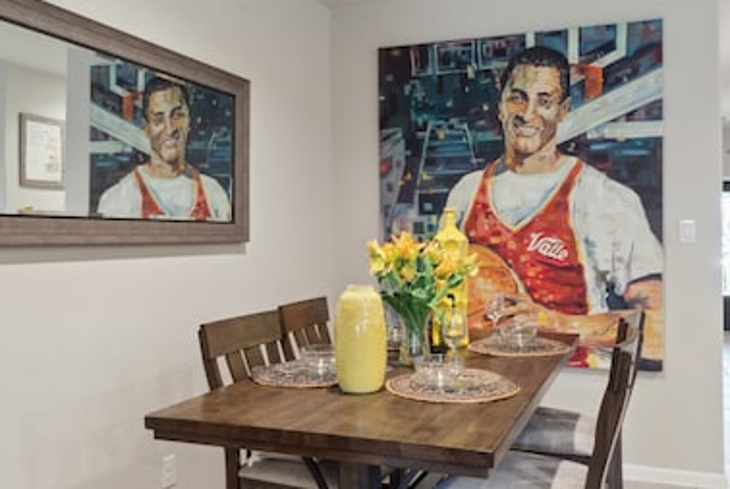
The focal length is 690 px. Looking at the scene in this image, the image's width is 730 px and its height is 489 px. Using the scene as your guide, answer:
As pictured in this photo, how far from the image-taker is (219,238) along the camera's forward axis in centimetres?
293

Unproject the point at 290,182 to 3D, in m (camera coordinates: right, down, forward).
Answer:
(-0.38, -0.32, 3.59)

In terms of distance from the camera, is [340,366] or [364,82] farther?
[364,82]

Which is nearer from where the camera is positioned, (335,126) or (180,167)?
(180,167)

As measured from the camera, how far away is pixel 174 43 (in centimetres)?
272

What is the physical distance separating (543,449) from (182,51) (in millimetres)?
2014

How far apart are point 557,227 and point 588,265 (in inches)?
9.8

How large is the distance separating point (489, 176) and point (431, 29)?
35.0 inches

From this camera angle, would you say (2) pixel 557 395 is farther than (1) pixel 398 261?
Yes

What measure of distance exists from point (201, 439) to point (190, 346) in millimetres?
1238

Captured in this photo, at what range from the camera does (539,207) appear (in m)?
3.53

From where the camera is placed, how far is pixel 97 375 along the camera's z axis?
2.35 metres

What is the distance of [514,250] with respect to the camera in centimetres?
359

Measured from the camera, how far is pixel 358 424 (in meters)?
1.58

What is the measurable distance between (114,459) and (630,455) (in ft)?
7.98

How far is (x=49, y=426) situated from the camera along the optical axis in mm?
2162

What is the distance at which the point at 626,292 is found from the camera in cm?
339

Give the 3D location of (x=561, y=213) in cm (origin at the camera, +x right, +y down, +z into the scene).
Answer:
(101, -16, 349)

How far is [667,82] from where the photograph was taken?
10.9ft

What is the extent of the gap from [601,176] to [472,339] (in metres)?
1.19

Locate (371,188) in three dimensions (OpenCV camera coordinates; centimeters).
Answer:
(4, -32, 394)

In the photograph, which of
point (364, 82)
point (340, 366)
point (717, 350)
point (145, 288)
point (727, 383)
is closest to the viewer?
point (340, 366)

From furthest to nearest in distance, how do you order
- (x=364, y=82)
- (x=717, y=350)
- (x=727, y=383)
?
1. (x=727, y=383)
2. (x=364, y=82)
3. (x=717, y=350)
